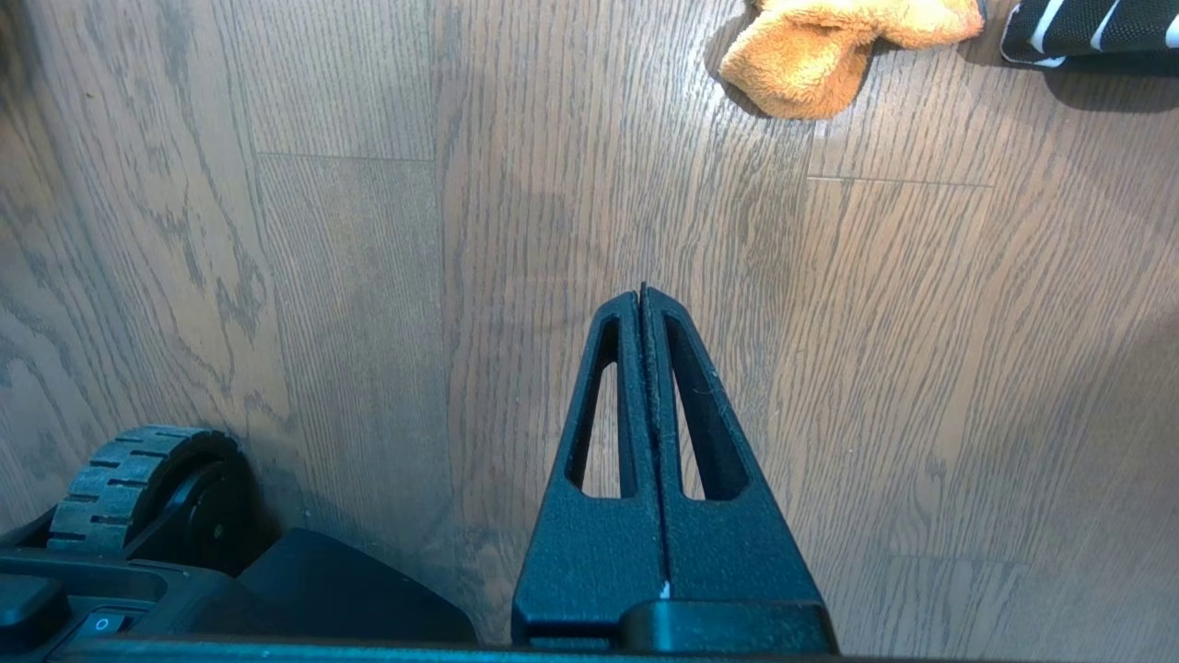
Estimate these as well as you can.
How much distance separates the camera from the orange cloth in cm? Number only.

30.7

